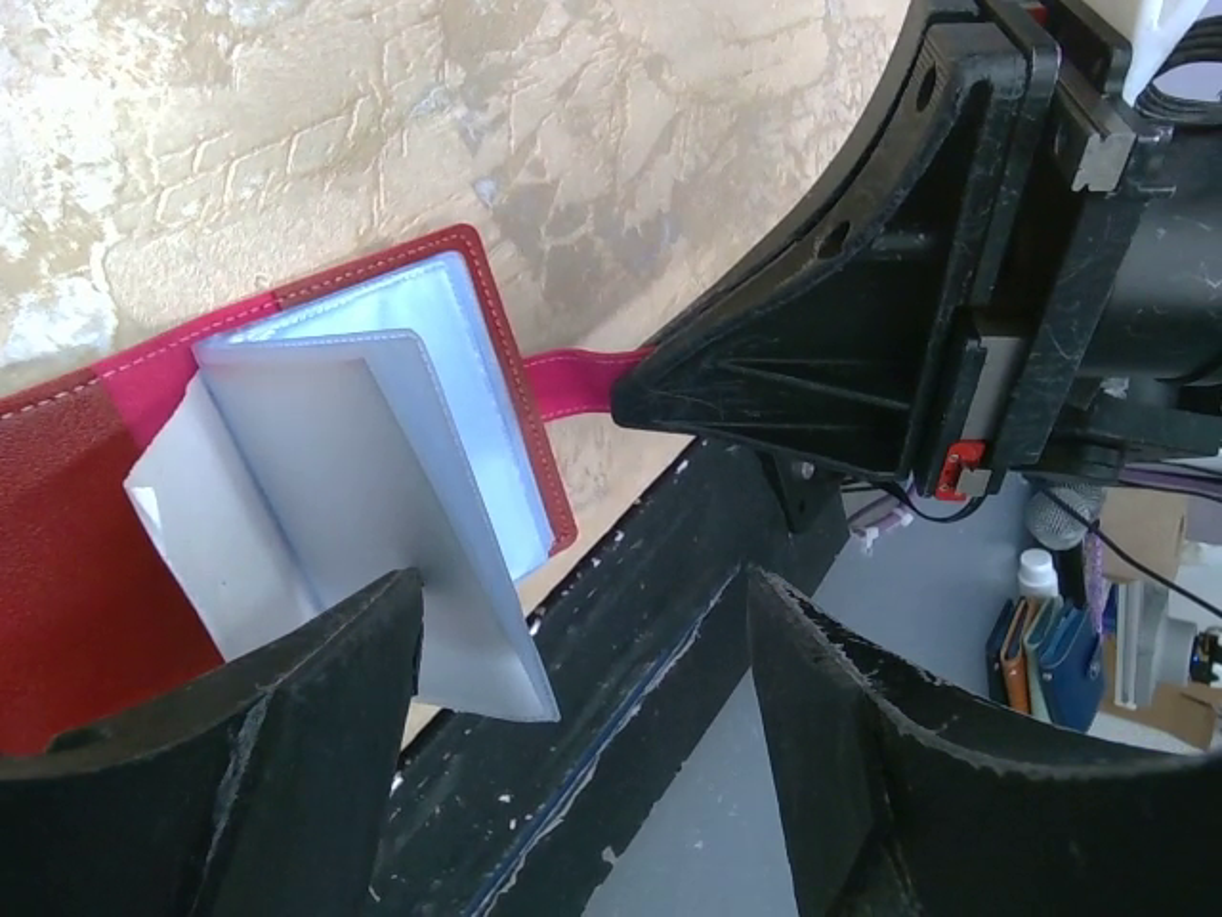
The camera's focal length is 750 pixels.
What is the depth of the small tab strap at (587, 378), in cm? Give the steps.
Real size ≈ 1.8 cm
Edges: (583, 350), (592, 412)
Size in pixels = sqrt((592 - 583)^2 + (412 - 350)^2) = 63 px
Distance = focal length * real size / size in pixels = 750 * 1.8 / 63 = 21.4 cm
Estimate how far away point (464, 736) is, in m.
0.230
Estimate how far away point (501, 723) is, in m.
0.239
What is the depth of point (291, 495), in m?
0.161
